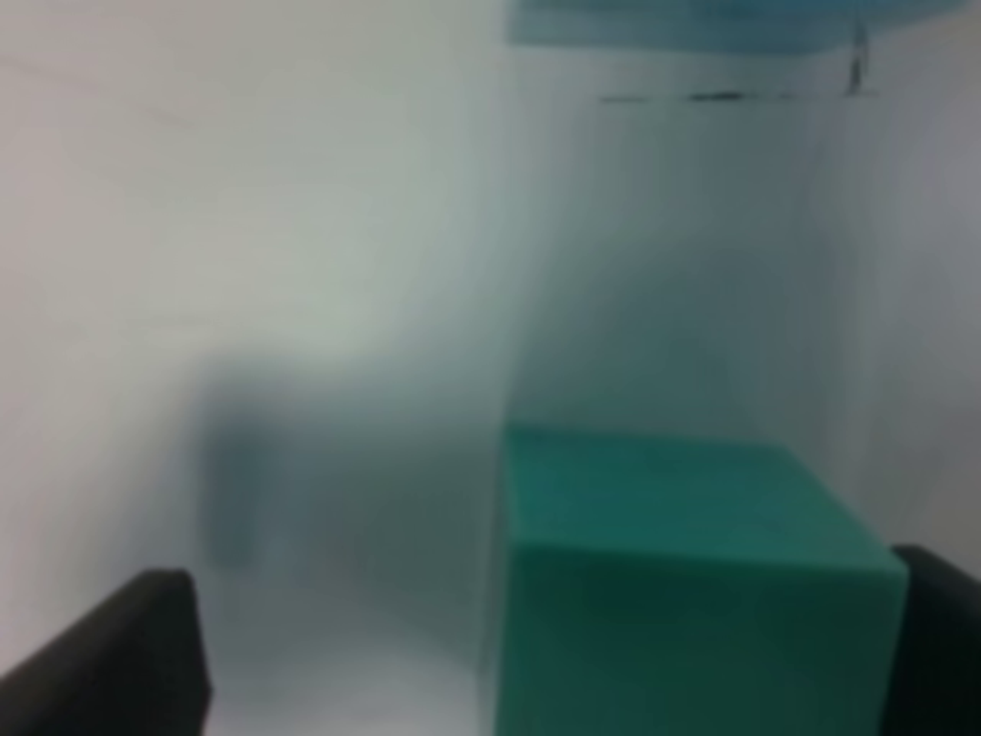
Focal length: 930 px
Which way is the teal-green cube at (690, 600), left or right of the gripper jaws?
right
